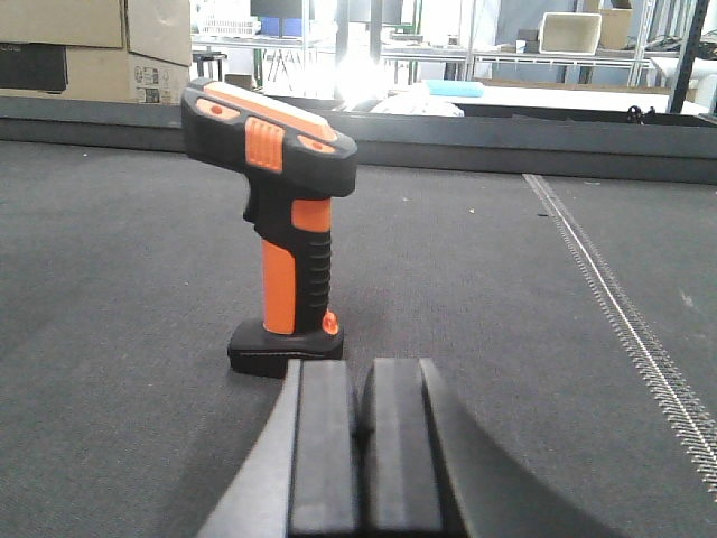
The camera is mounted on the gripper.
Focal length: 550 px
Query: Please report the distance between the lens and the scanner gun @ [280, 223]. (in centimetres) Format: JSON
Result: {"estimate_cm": 33.0}
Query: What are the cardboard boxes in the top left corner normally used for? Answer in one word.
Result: Storage
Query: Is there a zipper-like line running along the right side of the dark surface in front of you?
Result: Yes, there is.
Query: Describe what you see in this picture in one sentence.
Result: A black and orange handheld device with a pistol-style grip stands upright on a dark surface in front of my gripper, with cardboard boxes and cluttered shelves in the background.
